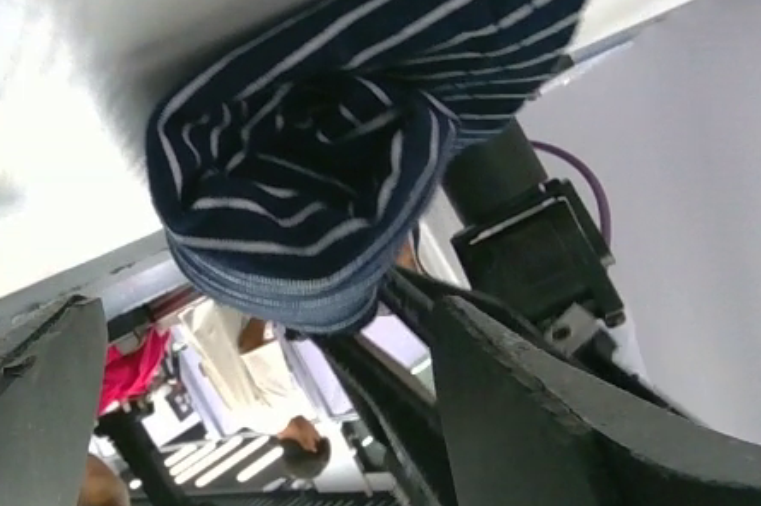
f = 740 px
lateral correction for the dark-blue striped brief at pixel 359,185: Right.
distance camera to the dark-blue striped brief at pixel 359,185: 5 inches.
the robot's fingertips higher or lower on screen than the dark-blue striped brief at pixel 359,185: Lower.
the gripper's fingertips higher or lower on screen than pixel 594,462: Higher.
